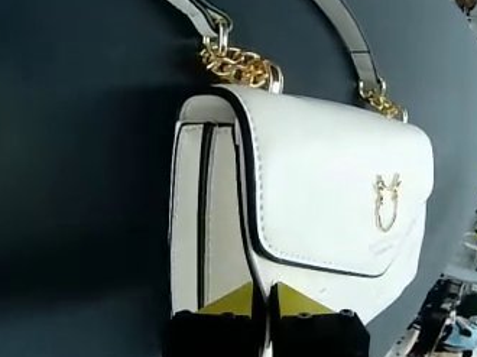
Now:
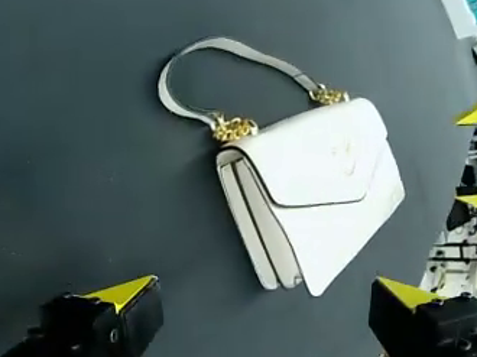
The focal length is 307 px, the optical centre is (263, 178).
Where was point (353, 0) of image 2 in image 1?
[458, 74]
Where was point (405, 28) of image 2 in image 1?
[471, 108]
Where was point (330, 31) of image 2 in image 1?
[445, 93]
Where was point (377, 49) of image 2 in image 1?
[457, 120]
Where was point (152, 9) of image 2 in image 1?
[389, 19]
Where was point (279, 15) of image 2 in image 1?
[431, 67]
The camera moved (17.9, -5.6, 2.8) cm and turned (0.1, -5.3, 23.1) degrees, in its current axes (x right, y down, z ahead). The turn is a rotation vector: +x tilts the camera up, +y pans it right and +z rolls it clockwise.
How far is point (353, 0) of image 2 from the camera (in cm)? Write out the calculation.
Same point in image 1: (458, 74)
Lens distortion: too large to triangulate
Depth by eye ≈ 46.7 cm
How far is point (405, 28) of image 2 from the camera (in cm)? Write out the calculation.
Same point in image 1: (471, 108)
Lens distortion: too large to triangulate
Depth by eye ≈ 62.7 cm
